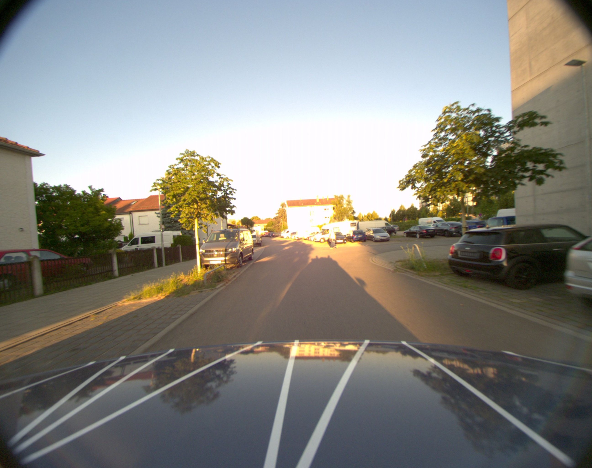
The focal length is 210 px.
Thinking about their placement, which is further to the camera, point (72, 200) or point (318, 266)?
point (72, 200)

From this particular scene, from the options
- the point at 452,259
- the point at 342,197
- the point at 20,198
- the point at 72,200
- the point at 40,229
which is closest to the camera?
the point at 452,259

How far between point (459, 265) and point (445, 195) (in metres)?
3.54

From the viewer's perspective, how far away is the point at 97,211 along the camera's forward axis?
12040 millimetres

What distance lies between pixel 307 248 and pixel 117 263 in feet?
51.7

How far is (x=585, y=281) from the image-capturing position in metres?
3.18

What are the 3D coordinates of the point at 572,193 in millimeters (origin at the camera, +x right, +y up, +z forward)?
(11042, 1710, 8349)

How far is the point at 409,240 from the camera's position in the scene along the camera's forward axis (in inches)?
906

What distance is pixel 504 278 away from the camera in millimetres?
4652

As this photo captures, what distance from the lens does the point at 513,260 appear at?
4562mm

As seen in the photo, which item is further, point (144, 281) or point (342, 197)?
point (342, 197)

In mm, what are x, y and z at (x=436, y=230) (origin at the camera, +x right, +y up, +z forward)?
(15147, 604, 22542)

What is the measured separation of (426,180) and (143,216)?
36209 mm

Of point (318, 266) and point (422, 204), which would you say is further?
point (318, 266)

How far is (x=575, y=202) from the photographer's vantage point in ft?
27.1

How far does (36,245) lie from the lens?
31.3 ft

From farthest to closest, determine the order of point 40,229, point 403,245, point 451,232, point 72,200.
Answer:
1. point 451,232
2. point 403,245
3. point 72,200
4. point 40,229

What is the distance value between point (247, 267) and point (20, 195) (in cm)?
1028

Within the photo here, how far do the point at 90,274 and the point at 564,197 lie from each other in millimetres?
18973

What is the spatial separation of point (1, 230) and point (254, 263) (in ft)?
34.2

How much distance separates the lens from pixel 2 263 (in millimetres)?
7527

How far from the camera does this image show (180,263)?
1396 centimetres

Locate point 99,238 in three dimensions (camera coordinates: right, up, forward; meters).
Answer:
(-12.70, -0.12, 13.39)
